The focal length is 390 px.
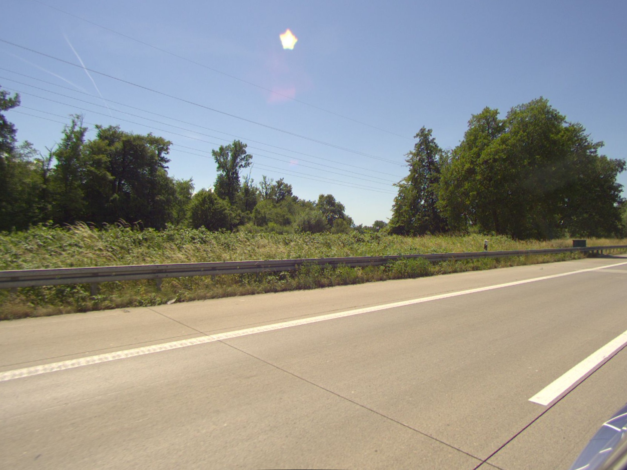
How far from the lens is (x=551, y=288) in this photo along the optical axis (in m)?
10.9

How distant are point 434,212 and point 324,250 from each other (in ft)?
124

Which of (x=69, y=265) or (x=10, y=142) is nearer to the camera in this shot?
(x=69, y=265)

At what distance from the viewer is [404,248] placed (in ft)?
52.0

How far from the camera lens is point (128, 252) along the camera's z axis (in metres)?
11.1

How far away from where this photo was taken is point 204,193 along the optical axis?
78.8 meters

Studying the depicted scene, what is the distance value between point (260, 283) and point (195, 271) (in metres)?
1.67

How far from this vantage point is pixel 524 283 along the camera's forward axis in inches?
463

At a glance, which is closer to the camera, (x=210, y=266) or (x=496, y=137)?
(x=210, y=266)

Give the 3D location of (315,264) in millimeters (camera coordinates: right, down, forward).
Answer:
(41, 814, 11286)

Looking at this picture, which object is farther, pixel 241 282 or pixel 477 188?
pixel 477 188

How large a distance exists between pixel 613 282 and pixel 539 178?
24018 mm

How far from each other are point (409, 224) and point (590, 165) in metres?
31.4

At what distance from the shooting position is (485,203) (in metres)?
34.8

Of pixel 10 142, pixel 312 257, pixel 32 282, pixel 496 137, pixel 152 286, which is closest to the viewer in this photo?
pixel 32 282

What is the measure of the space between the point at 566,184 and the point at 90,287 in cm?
3458

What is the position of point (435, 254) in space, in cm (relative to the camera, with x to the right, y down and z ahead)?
(499, 78, 1615)

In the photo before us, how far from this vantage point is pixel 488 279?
12651 mm

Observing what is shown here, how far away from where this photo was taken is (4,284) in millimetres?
6803

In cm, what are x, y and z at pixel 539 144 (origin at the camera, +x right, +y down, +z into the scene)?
(2059, -794, 3601)

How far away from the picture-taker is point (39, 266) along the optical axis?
7.14 meters

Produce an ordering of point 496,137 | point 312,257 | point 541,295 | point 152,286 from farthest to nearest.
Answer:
1. point 496,137
2. point 312,257
3. point 541,295
4. point 152,286

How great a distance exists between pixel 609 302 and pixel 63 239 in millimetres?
12643
